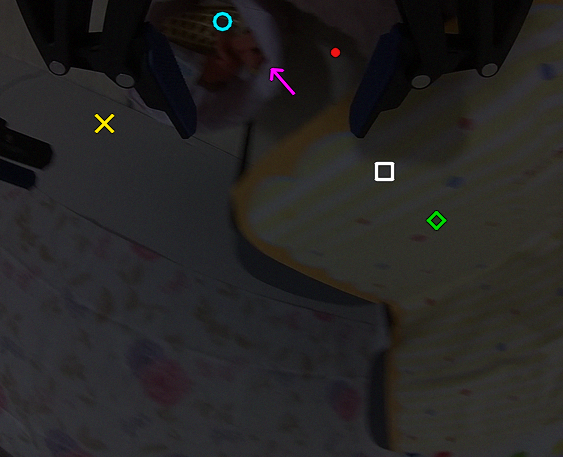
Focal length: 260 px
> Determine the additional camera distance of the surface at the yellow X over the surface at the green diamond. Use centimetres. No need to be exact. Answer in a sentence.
The gap is 35 cm.
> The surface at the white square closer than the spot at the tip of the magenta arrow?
yep
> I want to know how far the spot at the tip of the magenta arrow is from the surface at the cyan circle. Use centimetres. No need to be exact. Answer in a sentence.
It's about 13 cm.
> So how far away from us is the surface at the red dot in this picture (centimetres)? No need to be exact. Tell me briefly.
Estimated at 50 cm.
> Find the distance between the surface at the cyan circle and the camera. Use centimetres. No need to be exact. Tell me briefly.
About 29 cm.
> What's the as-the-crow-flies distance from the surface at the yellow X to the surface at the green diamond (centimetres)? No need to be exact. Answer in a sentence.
The distance is about 83 cm.
